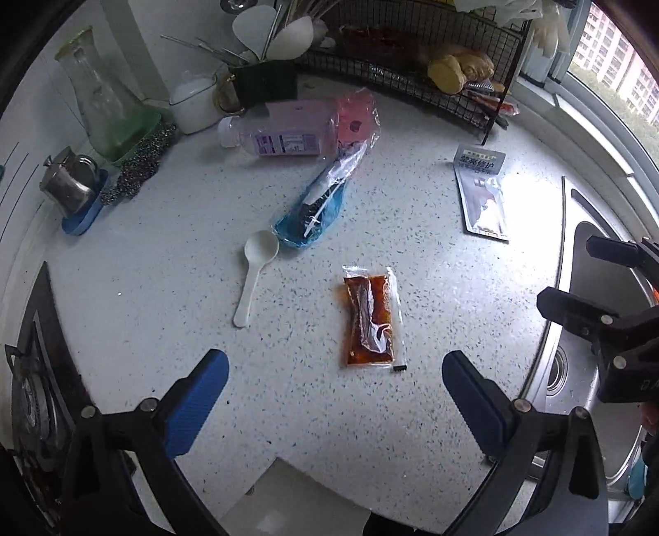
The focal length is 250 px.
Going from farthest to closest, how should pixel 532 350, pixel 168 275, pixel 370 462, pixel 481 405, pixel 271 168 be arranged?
pixel 271 168 → pixel 168 275 → pixel 532 350 → pixel 370 462 → pixel 481 405

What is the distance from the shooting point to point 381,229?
0.723 ft

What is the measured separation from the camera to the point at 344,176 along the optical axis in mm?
202

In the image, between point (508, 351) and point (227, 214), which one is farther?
point (227, 214)

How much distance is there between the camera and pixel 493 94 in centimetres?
23.0

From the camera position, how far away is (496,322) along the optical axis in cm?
18.7

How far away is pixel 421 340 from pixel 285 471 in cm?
15.3

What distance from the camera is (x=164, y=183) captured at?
25.6 cm

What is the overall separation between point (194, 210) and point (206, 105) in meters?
0.161

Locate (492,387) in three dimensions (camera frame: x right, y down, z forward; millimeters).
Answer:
(57, 40, 71)

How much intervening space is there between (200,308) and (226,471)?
147 millimetres

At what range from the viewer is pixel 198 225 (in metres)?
0.229

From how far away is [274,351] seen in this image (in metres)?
0.187

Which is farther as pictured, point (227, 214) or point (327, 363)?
point (227, 214)

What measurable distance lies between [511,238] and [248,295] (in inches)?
10.39

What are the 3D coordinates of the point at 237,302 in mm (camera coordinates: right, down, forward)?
(-82, 22, 201)

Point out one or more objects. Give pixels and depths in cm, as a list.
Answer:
- tabletop (206, 297): 20.3 cm
- sauce packet (369, 320): 18.9 cm

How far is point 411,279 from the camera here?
20.3cm
